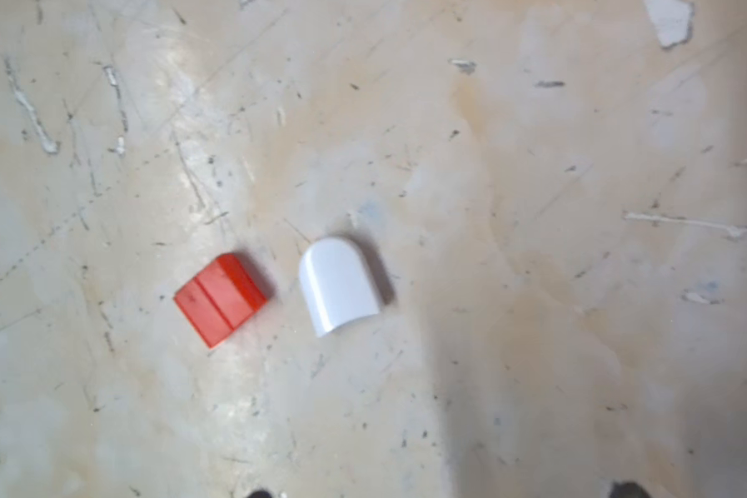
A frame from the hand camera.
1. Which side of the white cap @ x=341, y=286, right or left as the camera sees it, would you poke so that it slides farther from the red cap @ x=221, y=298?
left
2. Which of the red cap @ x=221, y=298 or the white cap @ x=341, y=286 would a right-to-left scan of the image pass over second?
the red cap
